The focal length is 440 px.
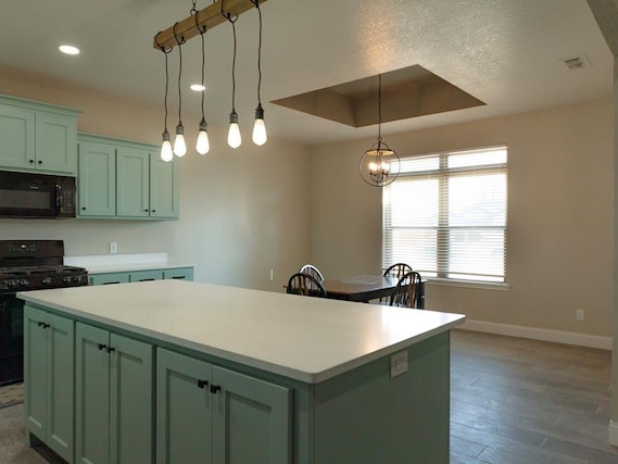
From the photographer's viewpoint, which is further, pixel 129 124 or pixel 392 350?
pixel 129 124

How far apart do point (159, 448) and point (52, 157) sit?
3.24 metres

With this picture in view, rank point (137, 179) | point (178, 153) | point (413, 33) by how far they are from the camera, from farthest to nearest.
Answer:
point (137, 179) → point (413, 33) → point (178, 153)

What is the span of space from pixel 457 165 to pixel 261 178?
2.77 m

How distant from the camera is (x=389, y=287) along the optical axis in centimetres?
430

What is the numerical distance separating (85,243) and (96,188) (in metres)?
0.64

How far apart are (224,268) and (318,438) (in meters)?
4.91

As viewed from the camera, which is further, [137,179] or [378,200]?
[378,200]

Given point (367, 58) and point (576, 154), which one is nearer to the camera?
point (367, 58)

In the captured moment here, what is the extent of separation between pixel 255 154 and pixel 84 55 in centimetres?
309

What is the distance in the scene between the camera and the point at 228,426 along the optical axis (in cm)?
145

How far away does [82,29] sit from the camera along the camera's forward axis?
10.1 feet

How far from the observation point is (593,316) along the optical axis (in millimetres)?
4919

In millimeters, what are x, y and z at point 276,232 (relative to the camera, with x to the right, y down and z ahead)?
(-507, 1, 6797)

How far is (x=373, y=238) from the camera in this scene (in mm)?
6685

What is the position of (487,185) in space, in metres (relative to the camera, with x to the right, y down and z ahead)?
(2.26, -0.59, 5.63)

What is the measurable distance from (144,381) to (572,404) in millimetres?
3124

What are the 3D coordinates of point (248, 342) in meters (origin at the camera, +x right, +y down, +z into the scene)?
(-0.21, 0.38, 1.51)

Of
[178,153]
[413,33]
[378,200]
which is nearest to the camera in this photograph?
[178,153]

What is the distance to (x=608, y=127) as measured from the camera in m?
4.78

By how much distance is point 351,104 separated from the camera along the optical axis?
601 cm

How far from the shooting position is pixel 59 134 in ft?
13.2

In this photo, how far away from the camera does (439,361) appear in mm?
1874
